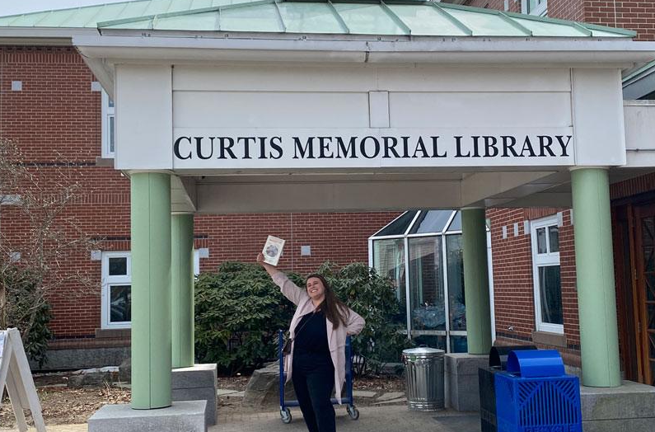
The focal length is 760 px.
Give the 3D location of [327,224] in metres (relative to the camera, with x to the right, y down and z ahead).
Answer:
(0.01, 0.20, 17.29)

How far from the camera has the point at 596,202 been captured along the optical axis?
21.5ft

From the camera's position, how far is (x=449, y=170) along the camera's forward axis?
667 cm

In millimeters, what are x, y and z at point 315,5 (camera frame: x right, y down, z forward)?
(-117, -2112, 7719)

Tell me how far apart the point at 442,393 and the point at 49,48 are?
11724 mm

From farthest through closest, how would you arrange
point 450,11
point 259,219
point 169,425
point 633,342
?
point 259,219
point 633,342
point 450,11
point 169,425

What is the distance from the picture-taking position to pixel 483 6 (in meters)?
14.1

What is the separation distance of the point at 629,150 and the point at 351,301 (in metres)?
7.98

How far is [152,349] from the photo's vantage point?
6.11 metres

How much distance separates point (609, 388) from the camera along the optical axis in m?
6.33

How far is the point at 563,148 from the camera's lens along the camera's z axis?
6551mm

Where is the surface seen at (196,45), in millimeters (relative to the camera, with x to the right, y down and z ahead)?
(-1017, -1327, 6049)

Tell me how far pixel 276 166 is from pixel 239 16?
1562mm

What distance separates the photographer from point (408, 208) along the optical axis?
9.55 m

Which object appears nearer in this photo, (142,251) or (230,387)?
(142,251)

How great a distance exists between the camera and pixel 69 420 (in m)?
10.7

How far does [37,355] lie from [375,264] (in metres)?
7.14

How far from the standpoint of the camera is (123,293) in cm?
1670

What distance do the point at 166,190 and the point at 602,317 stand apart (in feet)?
12.6

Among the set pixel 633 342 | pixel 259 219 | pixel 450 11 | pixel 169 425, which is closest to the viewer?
pixel 169 425

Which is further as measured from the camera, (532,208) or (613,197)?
(532,208)

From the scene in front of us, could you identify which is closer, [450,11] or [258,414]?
[450,11]

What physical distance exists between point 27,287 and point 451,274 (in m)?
8.05
